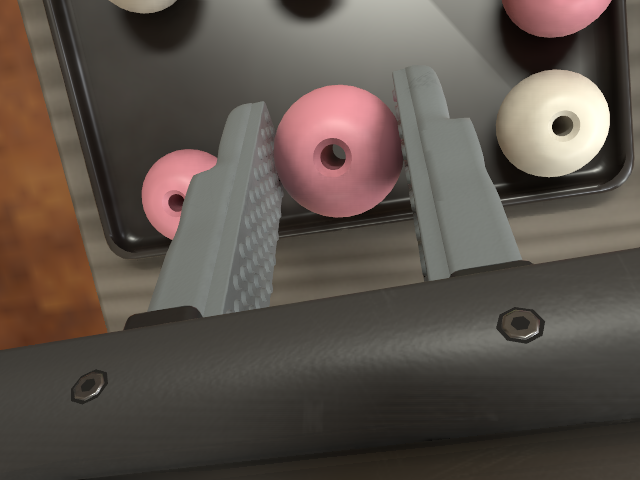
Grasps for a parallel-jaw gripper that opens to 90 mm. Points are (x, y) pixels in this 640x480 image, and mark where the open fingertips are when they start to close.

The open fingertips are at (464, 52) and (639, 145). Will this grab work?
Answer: Yes

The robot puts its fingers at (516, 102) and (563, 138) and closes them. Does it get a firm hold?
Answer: No

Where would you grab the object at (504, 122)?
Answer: [[503, 194], [579, 36]]

